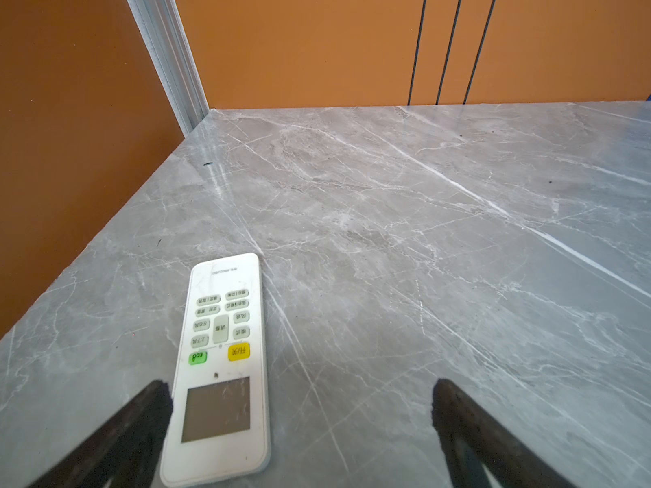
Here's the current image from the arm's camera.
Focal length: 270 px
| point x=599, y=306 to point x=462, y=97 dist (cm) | 29.9 |
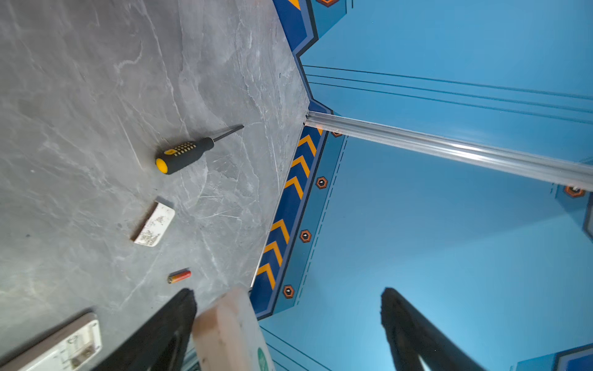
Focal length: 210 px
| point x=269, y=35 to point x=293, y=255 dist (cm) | 64.3 |
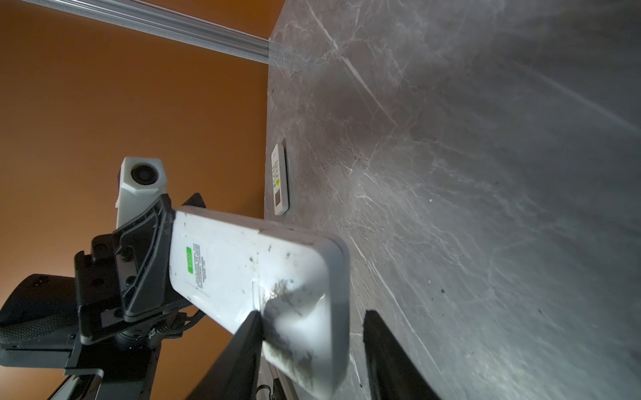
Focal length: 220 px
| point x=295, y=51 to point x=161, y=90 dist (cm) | 36.6 |
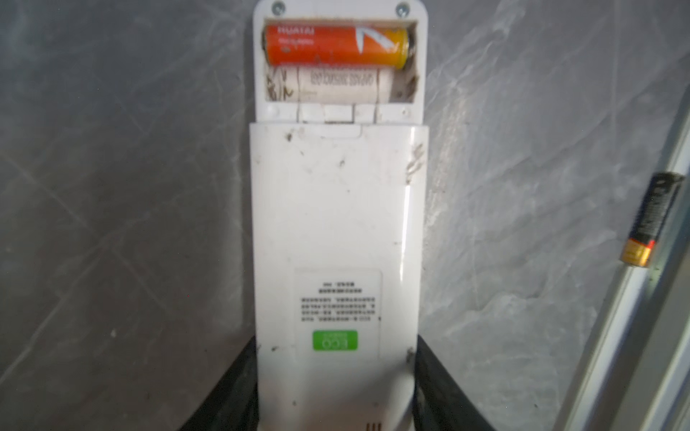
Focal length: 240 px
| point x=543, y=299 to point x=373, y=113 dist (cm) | 10.5 |
